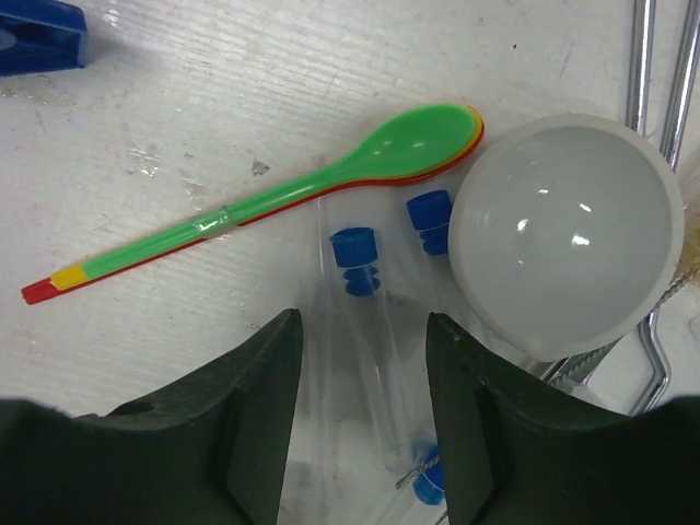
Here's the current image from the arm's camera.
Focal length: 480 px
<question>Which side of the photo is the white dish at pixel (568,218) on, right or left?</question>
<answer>right</answer>
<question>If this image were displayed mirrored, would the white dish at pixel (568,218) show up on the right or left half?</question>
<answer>left</answer>
